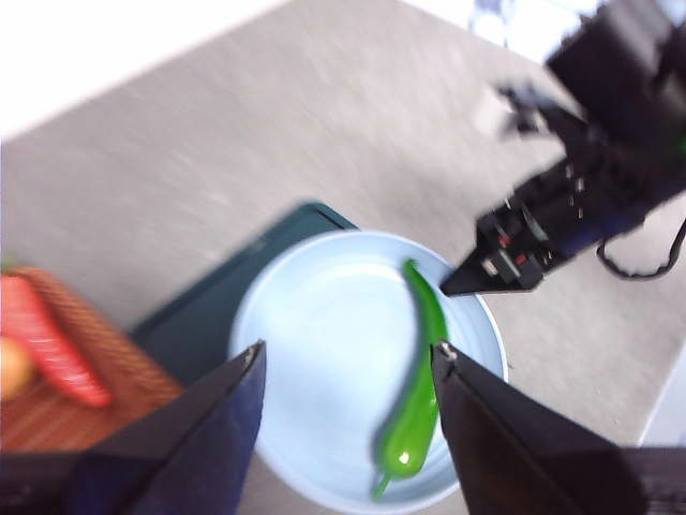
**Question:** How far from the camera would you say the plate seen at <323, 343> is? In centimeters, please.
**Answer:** Looks like 37 cm.

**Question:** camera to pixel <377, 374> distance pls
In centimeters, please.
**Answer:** 36 cm.

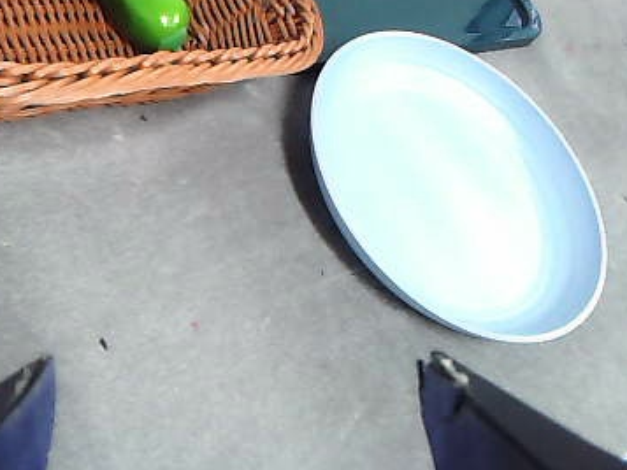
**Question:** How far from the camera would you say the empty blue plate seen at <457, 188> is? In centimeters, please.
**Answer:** Looks like 48 cm.

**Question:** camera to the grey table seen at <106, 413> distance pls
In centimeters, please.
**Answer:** 31 cm.

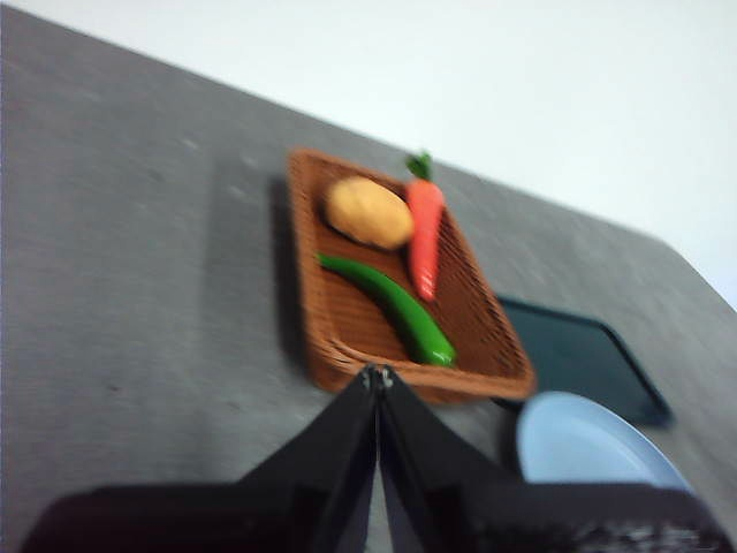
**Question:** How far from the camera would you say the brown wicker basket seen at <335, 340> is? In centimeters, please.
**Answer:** Looks like 33 cm.

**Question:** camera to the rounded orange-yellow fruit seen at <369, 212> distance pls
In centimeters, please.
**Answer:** 50 cm.

